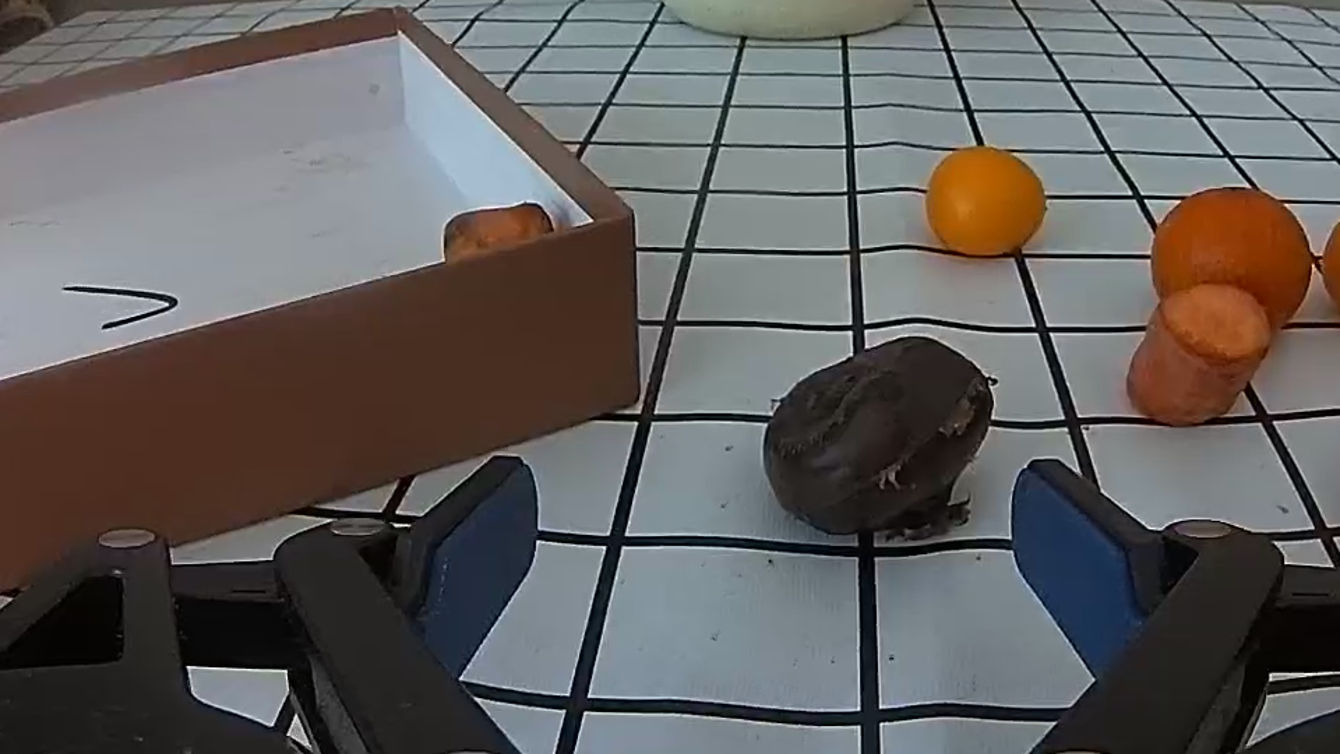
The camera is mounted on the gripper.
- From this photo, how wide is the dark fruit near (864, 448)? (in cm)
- 4.1 cm
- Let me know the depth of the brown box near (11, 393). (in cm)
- 14.9 cm
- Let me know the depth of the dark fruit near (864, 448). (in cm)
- 17.7 cm
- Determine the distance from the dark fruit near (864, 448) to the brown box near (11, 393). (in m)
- 0.154 m
